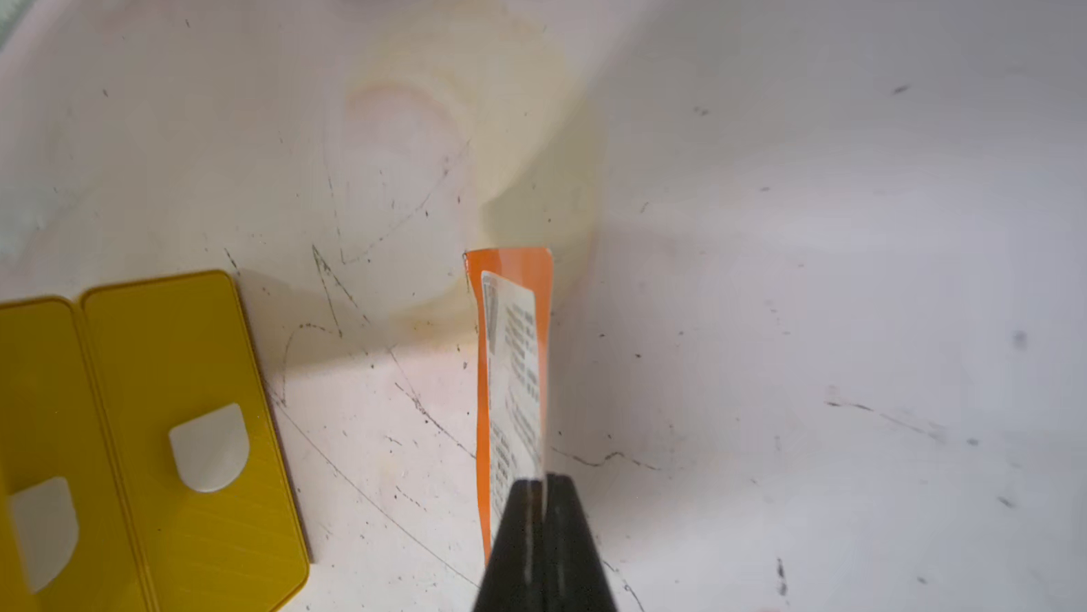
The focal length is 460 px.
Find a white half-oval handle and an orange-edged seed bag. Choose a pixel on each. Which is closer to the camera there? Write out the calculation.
White half-oval handle: at (210, 441), depth ≈ 25.2 cm
Orange-edged seed bag: at (522, 370), depth ≈ 11.1 cm
Comparison: 11.1 < 25.2
Closer to the camera: orange-edged seed bag
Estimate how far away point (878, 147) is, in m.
0.14
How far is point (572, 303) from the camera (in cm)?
18.9
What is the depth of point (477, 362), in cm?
21.5
